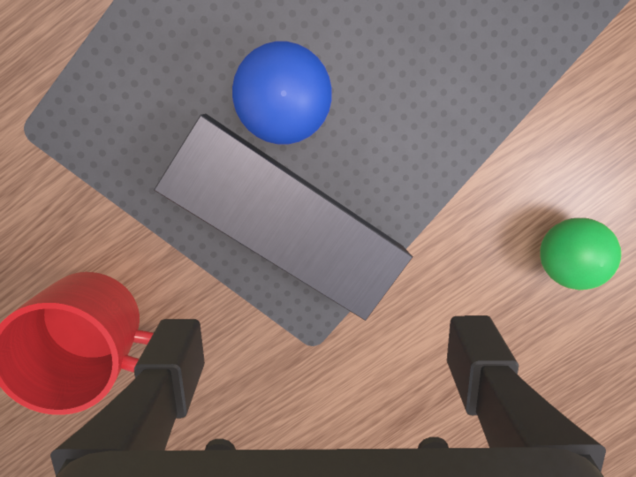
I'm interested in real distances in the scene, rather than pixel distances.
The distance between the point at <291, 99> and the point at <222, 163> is 0.072 m.
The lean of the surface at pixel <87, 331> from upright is 90°.
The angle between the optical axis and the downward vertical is 16°.
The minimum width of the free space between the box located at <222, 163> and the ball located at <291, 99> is 0.009 m.
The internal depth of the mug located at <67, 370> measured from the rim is 0.068 m.
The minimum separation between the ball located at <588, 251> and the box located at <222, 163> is 0.106 m.
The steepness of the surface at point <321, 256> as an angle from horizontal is 0°.
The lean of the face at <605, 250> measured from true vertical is 68°.
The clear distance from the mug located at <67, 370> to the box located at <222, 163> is 0.084 m.
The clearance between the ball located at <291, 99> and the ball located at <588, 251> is 0.198 m.
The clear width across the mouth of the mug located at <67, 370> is 0.074 m.
